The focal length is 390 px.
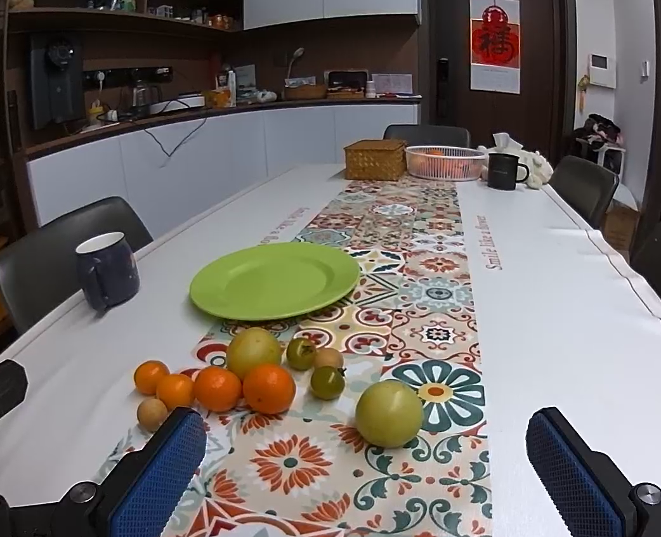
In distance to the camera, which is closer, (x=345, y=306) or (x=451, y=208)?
(x=345, y=306)

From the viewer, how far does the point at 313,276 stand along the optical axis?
0.524 metres

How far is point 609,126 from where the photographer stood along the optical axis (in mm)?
1746

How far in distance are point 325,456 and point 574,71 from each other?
2553mm

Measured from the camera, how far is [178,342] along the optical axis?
1.327ft

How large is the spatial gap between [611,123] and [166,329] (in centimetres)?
245.0

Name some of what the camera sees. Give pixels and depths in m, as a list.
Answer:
- dark blue mug (107, 271): 0.469 m
- small brown fruit (151, 413): 0.276 m
- empty green plate (273, 281): 0.519 m
- yellow-green apple (254, 352): 0.318 m

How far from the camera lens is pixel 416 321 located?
41.6 centimetres

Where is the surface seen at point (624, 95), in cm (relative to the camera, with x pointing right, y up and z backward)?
(168.3, 106.6, -165.0)

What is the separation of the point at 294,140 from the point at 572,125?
171.8 cm

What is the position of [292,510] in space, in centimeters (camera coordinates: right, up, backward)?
(-2.8, -15.5, -21.8)

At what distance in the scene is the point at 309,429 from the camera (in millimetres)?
285

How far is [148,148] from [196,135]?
313 mm

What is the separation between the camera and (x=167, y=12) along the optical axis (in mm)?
1628

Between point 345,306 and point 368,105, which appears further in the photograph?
point 368,105

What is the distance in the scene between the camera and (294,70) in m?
2.302

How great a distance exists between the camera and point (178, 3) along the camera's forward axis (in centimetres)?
172.4

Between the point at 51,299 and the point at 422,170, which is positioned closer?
the point at 51,299
